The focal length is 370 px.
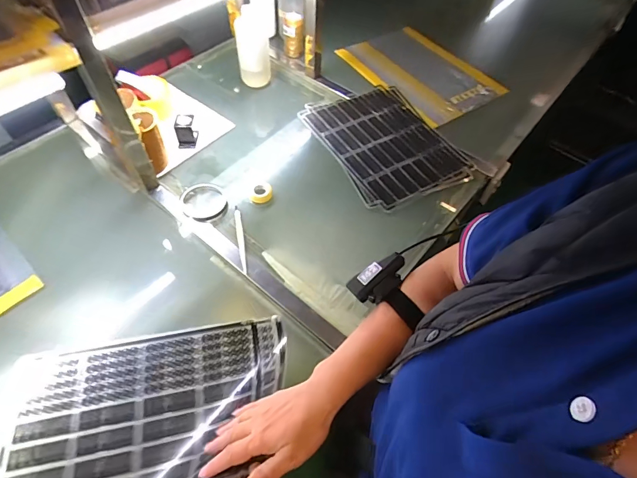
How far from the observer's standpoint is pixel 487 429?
21.7 cm

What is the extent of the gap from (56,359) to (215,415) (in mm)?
251

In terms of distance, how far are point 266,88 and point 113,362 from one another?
71.1 centimetres

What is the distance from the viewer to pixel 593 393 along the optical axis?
0.597ft

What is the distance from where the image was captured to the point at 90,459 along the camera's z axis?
0.470 m

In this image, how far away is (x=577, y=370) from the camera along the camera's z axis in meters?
0.192

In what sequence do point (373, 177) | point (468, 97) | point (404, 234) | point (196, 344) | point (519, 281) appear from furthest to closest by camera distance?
point (468, 97), point (373, 177), point (404, 234), point (196, 344), point (519, 281)

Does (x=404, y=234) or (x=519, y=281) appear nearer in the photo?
(x=519, y=281)

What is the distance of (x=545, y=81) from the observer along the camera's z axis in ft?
3.744

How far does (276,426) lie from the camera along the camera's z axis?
0.376 meters

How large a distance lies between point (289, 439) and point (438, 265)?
234mm

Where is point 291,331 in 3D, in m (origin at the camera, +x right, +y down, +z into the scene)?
(-0.042, 0.143, 0.578)

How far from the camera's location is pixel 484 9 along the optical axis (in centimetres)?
155.5

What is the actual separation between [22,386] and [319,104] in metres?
0.785

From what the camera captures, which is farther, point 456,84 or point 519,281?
point 456,84

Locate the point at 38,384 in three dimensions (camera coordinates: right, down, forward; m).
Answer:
(-0.389, 0.202, 0.519)

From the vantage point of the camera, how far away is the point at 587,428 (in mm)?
175

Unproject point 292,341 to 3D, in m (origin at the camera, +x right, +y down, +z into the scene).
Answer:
(-0.040, 0.157, 0.575)

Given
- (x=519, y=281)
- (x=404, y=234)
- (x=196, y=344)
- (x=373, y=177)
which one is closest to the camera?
(x=519, y=281)

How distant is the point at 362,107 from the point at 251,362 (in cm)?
65.6

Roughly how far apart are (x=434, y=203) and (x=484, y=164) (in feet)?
0.566

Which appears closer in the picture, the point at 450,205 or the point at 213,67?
the point at 450,205

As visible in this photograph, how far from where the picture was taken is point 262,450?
37.4 centimetres
